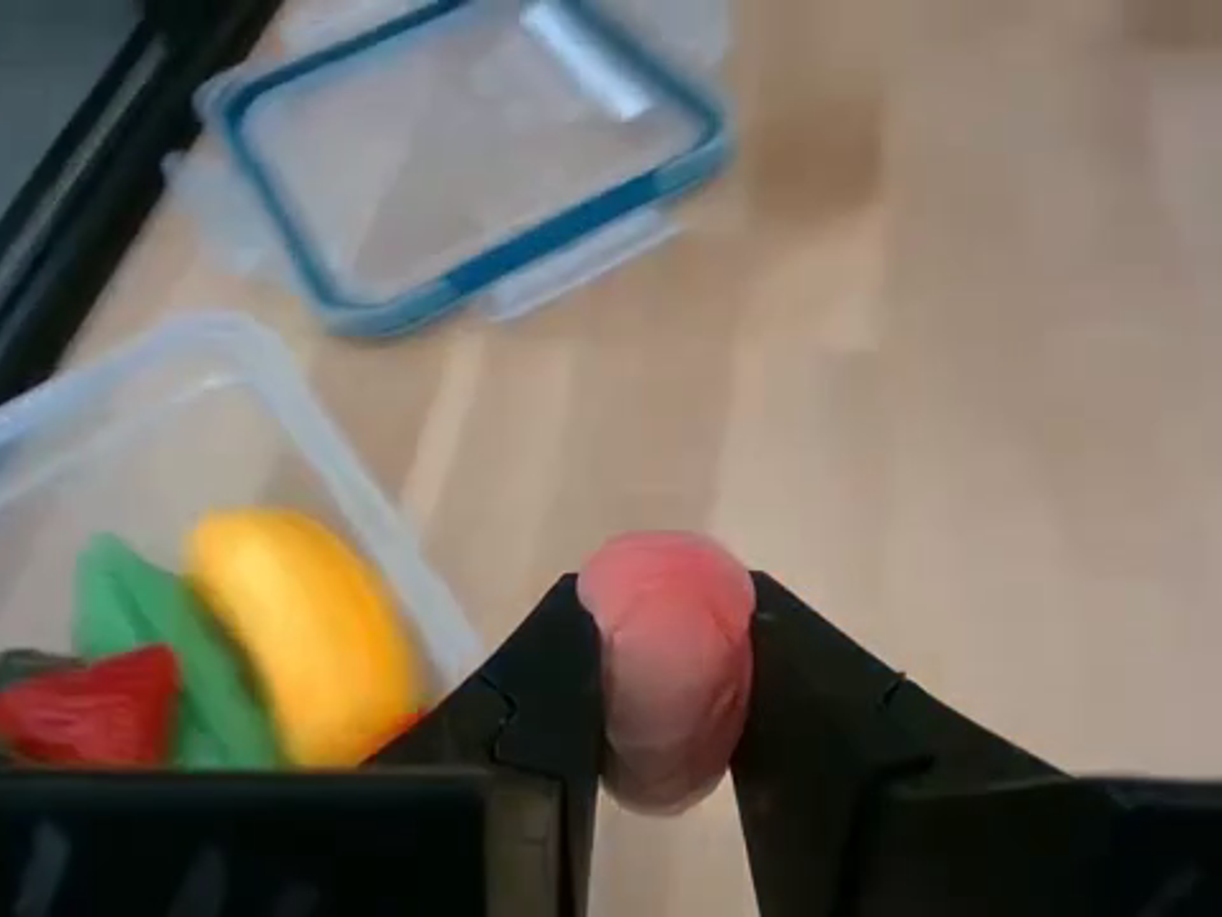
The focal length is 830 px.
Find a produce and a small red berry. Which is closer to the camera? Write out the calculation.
Produce: pixel (311, 632), depth ≈ 19.1 cm
Small red berry: pixel (668, 658), depth ≈ 8.4 cm
Depths: 8.4 < 19.1
Closer: small red berry
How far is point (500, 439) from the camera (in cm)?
25.6
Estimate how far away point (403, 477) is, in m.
0.253
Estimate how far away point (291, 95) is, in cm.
35.3
